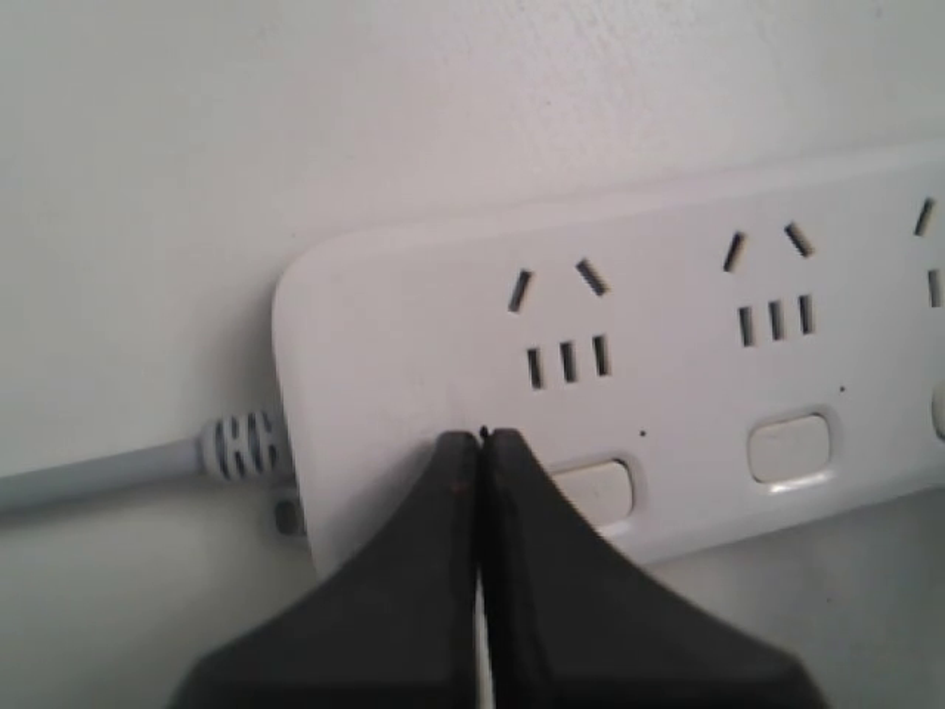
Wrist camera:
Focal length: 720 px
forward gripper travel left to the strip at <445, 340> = 0.014 m
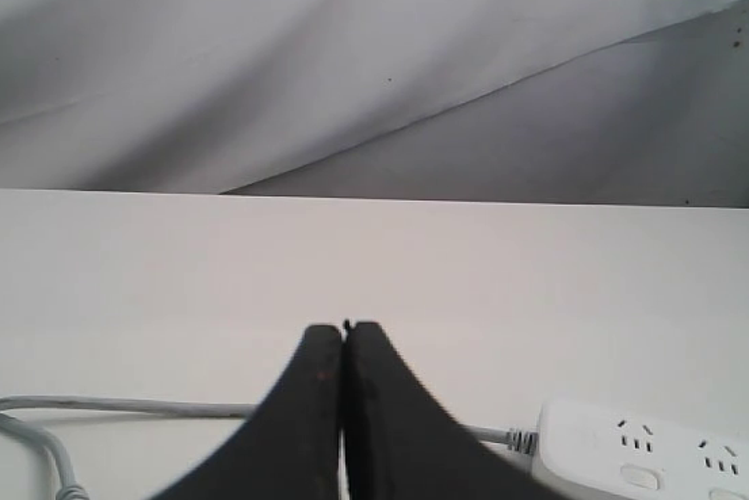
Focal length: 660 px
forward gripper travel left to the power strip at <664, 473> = 0.175 m
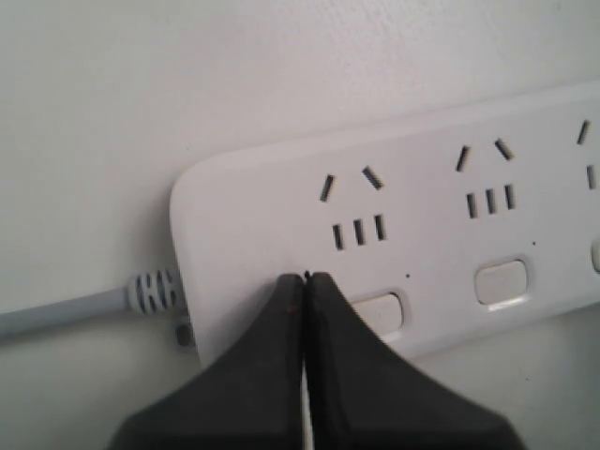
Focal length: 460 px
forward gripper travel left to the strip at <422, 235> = 0.022 m
